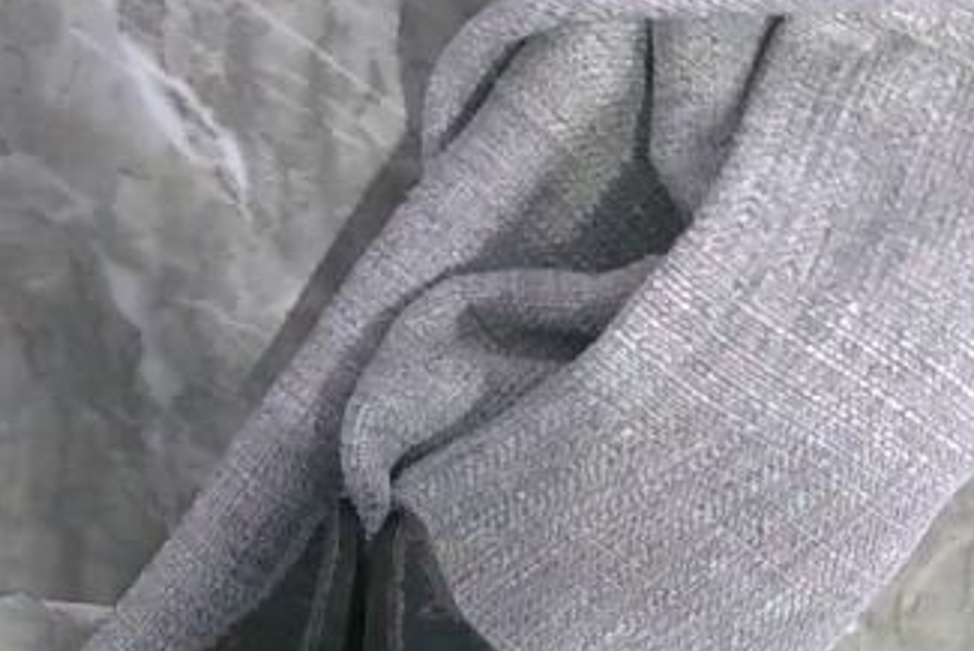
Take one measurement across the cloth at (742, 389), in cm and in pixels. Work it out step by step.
Physical size ≈ 8.2 cm
Edge pixels: (422, 125), (919, 536)
Size in the image = √((919 − 422)² + (536 − 125)²) = 645 px
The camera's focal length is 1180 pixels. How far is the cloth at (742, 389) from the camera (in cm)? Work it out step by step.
Depth = focal length × physical size ÷ size in the image = 1180 × 8.2 ÷ 645 = 15.0 cm
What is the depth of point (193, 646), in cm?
14.9
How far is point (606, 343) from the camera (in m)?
0.137
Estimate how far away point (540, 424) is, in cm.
14.1
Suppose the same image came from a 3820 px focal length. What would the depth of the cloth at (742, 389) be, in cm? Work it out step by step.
Depth = focal length × physical size ÷ size in the image = 3820 × 8.2 ÷ 645 = 48.6 cm
